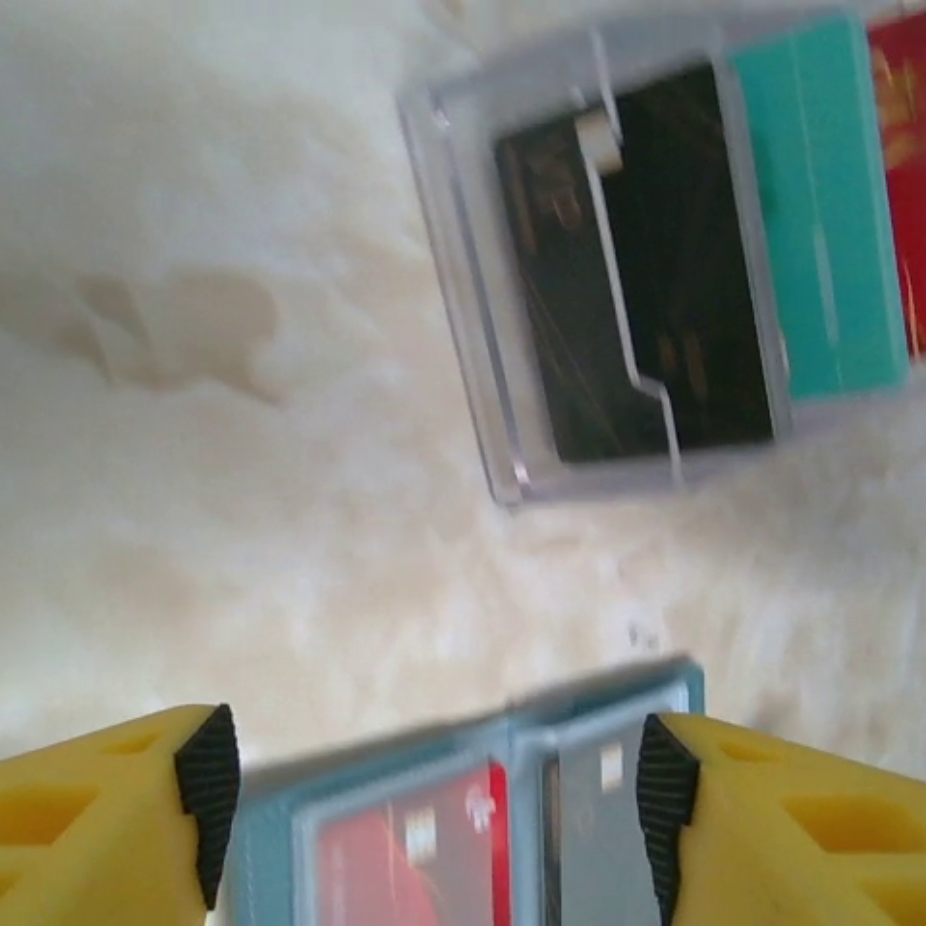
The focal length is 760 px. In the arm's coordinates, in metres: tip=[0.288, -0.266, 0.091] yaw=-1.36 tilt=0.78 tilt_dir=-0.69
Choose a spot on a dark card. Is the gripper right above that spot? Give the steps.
Dark card: pixel (670, 197)
Going straight down, the gripper lands at: (204, 634)
Offset right in the picture ≈ 0.087 m
Offset up in the picture ≈ 0.095 m
Picture right, in the arm's axes = (cos(yaw), sin(yaw)) = (cos(-1.36), sin(-1.36)) = (0.209, -0.978)
Picture up, in the arm's axes = (-sin(yaw), cos(yaw)) = (0.978, 0.209)
Move = offset right * picture right + offset up * picture up = 0.087 * (0.209, -0.978) + 0.095 * (0.978, 0.209) = (0.111, -0.065) m
Target = tip + move = (0.288, -0.266) + (0.111, -0.065) = (0.399, -0.331) m
Length of the move = sqrt(0.111^2 + (-0.065)^2) = 0.129 m
Lined up (within 0.02 m)? 0.129 >= 0.02, so no
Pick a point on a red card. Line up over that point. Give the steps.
Red card: pixel (421, 859)
Going straight down, the gripper lands at: (204, 634)
Offset right in the picture ≈ 0.047 m
Offset up in the picture ≈ -0.057 m
Picture right, in the arm's axes = (cos(yaw), sin(yaw)) = (cos(-1.36), sin(-1.36)) = (0.209, -0.978)
Picture up, in the arm's axes = (-sin(yaw), cos(yaw)) = (0.978, 0.209)
Move = offset right * picture right + offset up * picture up = 0.047 * (0.209, -0.978) + (-0.057) * (0.978, 0.209) = (-0.046, -0.058) m
Target = tip + move = (0.288, -0.266) + (-0.046, -0.058) = (0.242, -0.324) m
Length of the move = sqrt((-0.046)^2 + (-0.058)^2) = 0.074 m
Lined up before the move (within 0.02 m)? 0.074 >= 0.02, so no
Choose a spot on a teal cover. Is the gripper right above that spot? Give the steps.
Teal cover: pixel (807, 85)
Going straight down, the gripper lands at: (204, 634)
Offset right in the picture ≈ 0.118 m
Offset up in the picture ≈ 0.124 m
Picture right, in the arm's axes = (cos(yaw), sin(yaw)) = (cos(-1.36), sin(-1.36)) = (0.209, -0.978)
Picture up, in the arm's axes = (-sin(yaw), cos(yaw)) = (0.978, 0.209)
Move = offset right * picture right + offset up * picture up = 0.118 * (0.209, -0.978) + 0.124 * (0.978, 0.209) = (0.146, -0.089) m
Target = tip + move = (0.288, -0.266) + (0.146, -0.089) = (0.434, -0.355) m
Length of the move = sqrt(0.146^2 + (-0.089)^2) = 0.171 m
Lined up (within 0.02 m)? 0.171 >= 0.02, so no
